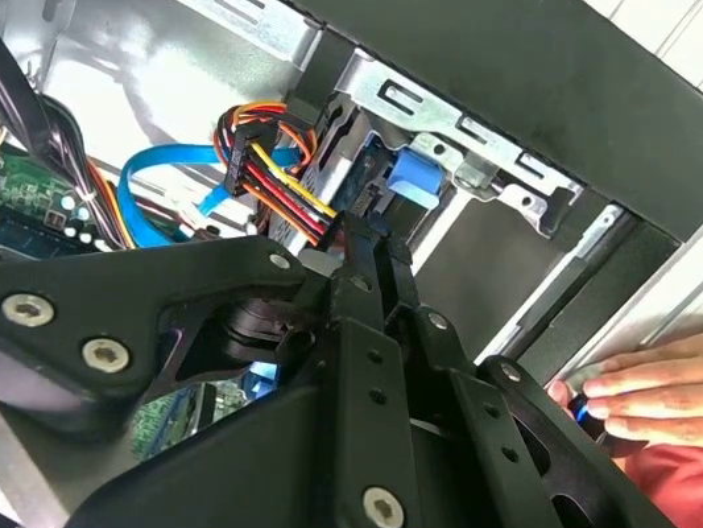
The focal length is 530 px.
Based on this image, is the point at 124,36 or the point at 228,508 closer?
the point at 228,508

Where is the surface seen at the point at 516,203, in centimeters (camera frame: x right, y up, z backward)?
(5.4, 2.0, -17.5)

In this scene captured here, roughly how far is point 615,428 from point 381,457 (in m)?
0.390

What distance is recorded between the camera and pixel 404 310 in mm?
132

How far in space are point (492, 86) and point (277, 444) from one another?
0.109 m

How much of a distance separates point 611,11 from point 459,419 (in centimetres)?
30.4

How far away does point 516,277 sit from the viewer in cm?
20.8

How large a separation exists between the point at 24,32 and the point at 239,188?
140mm

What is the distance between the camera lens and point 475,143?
0.500 feet

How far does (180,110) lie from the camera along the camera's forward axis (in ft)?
0.988

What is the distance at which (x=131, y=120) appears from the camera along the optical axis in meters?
0.301

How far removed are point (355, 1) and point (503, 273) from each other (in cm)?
13.4

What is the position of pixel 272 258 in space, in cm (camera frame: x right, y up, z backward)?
(-1.7, 0.1, -11.2)

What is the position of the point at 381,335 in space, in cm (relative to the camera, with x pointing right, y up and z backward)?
(0.6, -1.4, -9.9)

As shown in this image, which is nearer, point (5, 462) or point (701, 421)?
point (5, 462)

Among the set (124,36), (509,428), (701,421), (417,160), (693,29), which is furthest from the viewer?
(701,421)

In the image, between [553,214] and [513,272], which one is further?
[513,272]

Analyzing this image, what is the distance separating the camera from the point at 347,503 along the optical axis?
61mm

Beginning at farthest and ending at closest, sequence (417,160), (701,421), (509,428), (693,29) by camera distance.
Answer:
(701,421) → (693,29) → (417,160) → (509,428)

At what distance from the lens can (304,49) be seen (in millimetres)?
136

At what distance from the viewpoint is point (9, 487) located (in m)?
0.066

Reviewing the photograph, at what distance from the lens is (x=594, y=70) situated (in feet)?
0.461

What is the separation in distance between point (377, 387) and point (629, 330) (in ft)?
1.322
